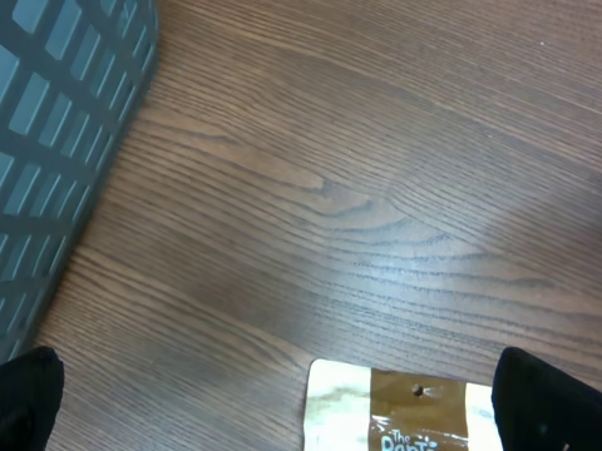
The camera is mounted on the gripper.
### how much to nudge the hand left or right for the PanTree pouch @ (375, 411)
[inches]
right by 2.8 inches

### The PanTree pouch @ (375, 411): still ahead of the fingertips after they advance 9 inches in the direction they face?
no

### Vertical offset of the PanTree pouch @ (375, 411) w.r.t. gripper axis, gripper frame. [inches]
down by 6.5 inches

